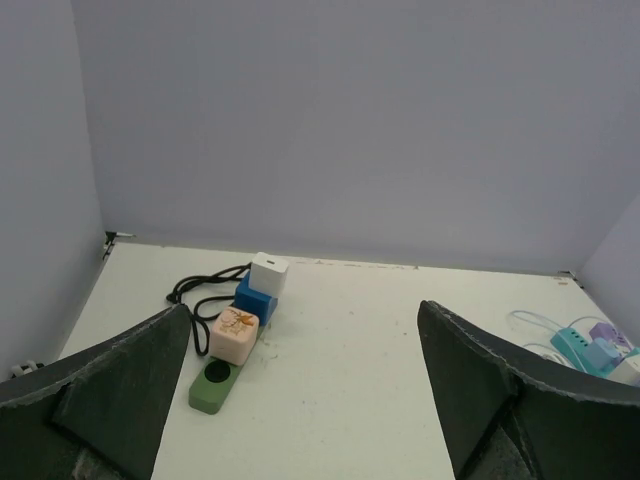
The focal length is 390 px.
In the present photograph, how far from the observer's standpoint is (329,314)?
737 millimetres

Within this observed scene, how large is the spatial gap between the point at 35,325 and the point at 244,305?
0.986 ft

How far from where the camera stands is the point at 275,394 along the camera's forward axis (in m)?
0.58

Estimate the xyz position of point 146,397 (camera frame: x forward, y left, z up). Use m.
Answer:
(0.108, 0.050, -0.043)

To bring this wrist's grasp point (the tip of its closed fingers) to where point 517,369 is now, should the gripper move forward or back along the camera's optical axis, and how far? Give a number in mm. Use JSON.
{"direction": "back", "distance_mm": 66}

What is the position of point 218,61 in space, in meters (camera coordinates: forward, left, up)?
(0.639, 0.178, 0.300)

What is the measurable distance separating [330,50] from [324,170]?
0.22 m

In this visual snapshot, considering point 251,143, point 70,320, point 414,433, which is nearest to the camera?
point 414,433

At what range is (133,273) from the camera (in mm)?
722

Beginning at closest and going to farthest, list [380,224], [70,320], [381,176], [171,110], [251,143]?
[70,320], [171,110], [251,143], [381,176], [380,224]

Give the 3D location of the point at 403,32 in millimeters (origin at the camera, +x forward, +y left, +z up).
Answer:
(644, -128, 351)

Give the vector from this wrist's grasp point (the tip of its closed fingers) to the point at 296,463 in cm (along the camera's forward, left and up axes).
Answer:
(36.2, 3.1, -26.6)

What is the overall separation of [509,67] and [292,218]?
504 millimetres

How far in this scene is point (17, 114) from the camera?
472 millimetres

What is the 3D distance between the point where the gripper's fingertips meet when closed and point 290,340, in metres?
0.54

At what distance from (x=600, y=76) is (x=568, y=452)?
89.5 cm

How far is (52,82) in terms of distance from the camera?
545 mm

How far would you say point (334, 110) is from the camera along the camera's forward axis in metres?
0.71

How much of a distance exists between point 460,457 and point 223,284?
68.1 centimetres

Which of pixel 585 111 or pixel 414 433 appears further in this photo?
pixel 585 111

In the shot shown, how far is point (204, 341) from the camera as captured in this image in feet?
2.08

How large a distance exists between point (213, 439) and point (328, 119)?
552 millimetres

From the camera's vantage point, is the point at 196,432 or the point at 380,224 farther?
the point at 380,224

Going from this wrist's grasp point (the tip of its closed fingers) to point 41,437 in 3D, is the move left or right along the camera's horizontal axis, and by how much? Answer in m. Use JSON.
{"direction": "left", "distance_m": 0.042}

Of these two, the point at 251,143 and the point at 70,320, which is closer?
the point at 70,320

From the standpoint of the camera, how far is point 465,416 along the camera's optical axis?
0.334ft

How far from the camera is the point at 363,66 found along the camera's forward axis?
670mm
